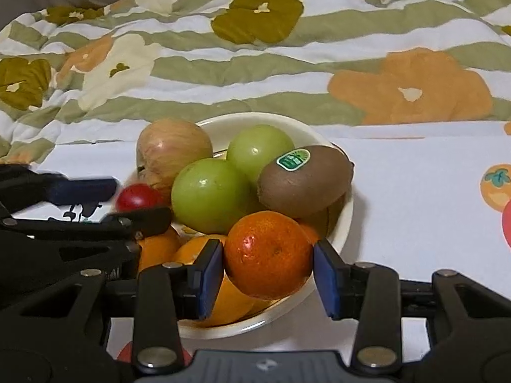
<question>Can I get the width of the kiwi?
A. 42 millimeters B. 89 millimeters</question>
<answer>A</answer>
<question>For this image, determine the depth of the kiwi.
A. 126 millimeters B. 232 millimeters</question>
<answer>B</answer>
<question>Which is nearest the camera out of the striped quilt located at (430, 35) and the bowl?
A. the striped quilt B. the bowl</question>
<answer>B</answer>
<question>real length of the kiwi?
A. 33 millimeters B. 65 millimeters</question>
<answer>B</answer>
